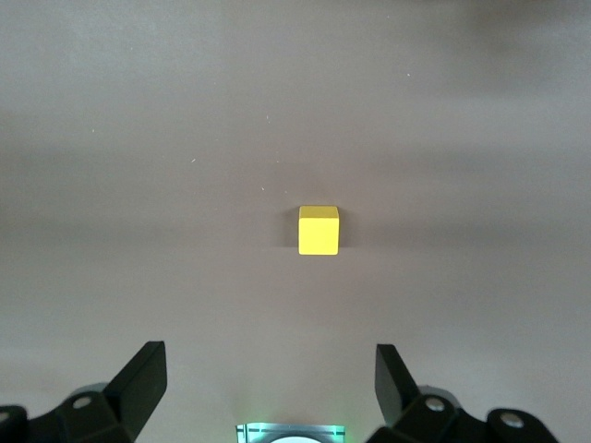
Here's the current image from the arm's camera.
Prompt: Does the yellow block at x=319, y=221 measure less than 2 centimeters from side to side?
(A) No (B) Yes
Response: (A) No

